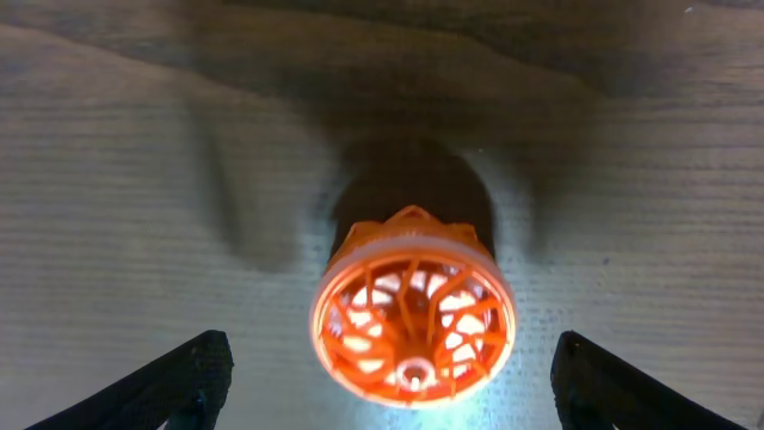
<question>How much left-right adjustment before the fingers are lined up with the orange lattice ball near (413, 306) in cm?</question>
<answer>right: 0.7</answer>
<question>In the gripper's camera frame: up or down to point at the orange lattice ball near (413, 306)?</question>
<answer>up</answer>
